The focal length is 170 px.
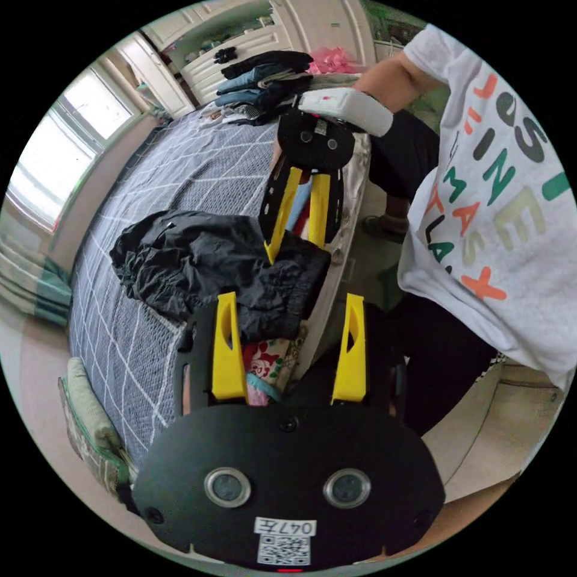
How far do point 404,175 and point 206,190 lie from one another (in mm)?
519

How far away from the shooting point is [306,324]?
242 millimetres

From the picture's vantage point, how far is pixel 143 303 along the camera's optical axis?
300 mm

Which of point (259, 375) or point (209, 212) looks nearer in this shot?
point (259, 375)

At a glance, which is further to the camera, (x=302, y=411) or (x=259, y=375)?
(x=259, y=375)

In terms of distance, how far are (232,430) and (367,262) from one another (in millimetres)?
766

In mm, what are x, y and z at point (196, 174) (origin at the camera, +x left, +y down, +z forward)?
(293, -360, 418)

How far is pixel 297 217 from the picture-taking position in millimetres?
263

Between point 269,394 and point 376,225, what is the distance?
765 mm

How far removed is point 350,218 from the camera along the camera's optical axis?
0.276 m

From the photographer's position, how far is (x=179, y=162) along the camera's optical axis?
1.761ft

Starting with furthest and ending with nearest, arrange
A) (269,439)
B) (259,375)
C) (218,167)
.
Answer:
(218,167), (259,375), (269,439)

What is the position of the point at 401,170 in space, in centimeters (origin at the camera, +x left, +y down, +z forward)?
(-29.1, -31.0, 31.5)

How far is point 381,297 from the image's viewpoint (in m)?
0.639

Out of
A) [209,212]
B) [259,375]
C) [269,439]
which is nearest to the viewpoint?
[269,439]

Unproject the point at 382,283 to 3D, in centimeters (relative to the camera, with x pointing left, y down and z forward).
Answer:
(-40.1, -2.1, 65.2)

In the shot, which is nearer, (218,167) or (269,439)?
(269,439)

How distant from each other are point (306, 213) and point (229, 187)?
22.4cm

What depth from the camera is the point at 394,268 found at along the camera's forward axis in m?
0.649

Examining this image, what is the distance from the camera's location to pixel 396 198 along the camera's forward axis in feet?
1.594

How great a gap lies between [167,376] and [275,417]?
0.306 meters

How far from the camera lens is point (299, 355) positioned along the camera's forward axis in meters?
0.236

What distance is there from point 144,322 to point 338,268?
410 mm
